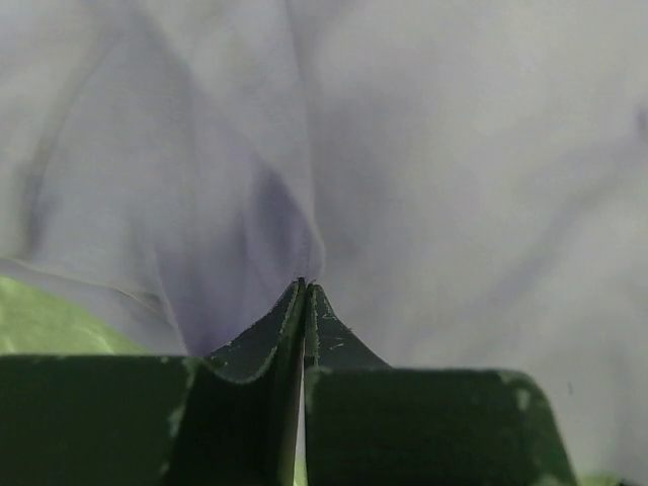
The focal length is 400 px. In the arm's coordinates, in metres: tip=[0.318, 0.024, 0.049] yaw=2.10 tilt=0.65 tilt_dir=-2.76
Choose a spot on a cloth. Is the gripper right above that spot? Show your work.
Cloth: at (194, 146)
Where the gripper would land: (301, 264)
Offset right in the picture ≈ -0.045 m
Offset up in the picture ≈ 0.054 m
Picture right, in the arm's axes = (cos(yaw), sin(yaw)) = (cos(2.10), sin(2.10)) = (-0.505, 0.863)
Picture up, in the arm's axes = (-sin(yaw), cos(yaw)) = (-0.863, -0.505)
Move = offset right × picture right + offset up × picture up = -0.045 × (-0.505, 0.863) + 0.054 × (-0.863, -0.505) = (-0.024, -0.066) m
New position = tip + move = (0.318, 0.024) + (-0.024, -0.066) = (0.294, -0.042) m
Distance to move = √((-0.024)² + (-0.066)²) = 0.070 m
Lined up (within 0.02 m)? 0.070 ≥ 0.02, so no
